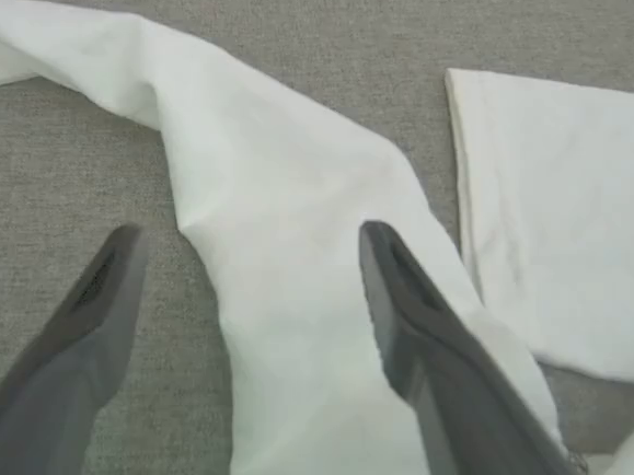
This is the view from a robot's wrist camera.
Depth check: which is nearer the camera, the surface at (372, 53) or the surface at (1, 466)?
The surface at (1, 466).
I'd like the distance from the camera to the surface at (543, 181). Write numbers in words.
Seven inches.
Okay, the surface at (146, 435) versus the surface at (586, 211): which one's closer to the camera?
The surface at (146, 435).
